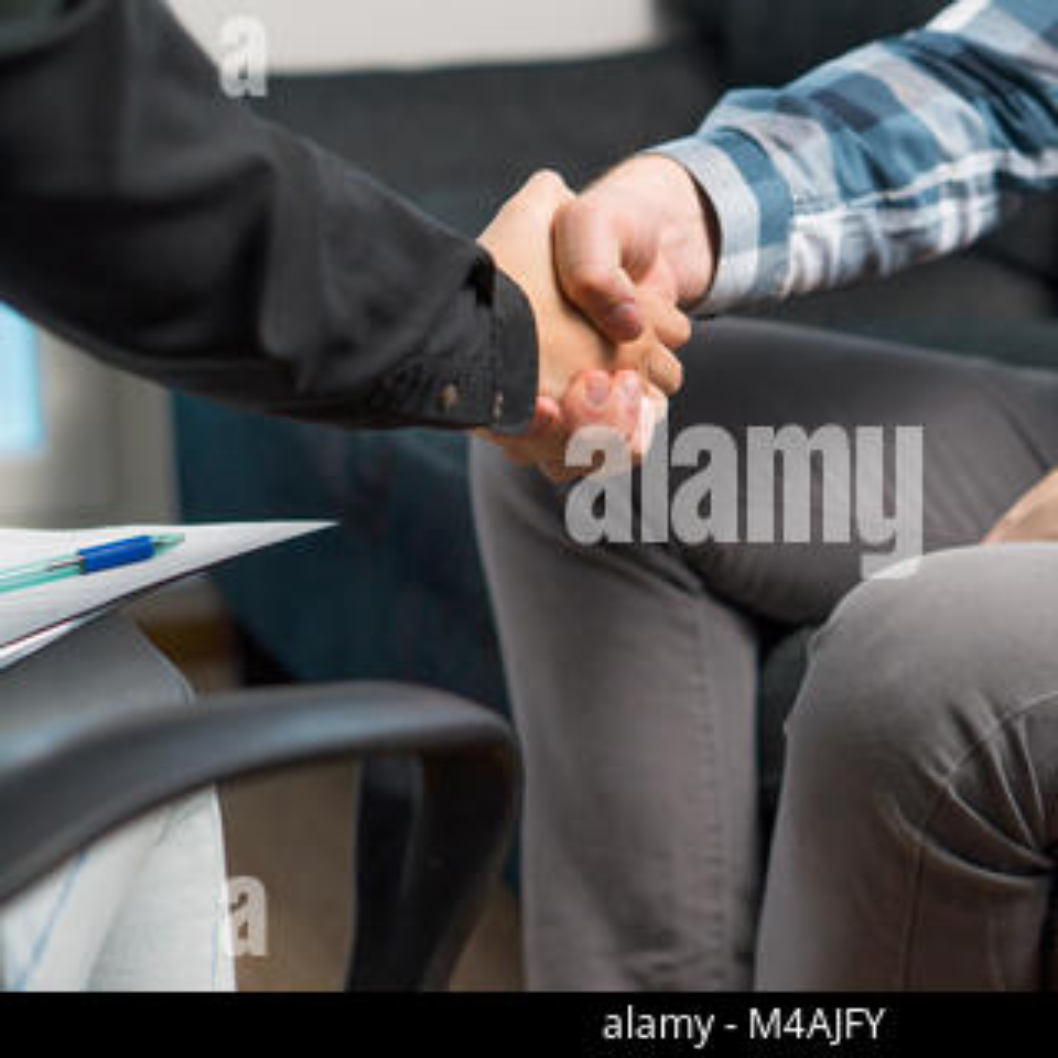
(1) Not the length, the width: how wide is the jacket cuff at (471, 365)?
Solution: 0.3 feet
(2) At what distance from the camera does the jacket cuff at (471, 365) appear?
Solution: 6.0 feet
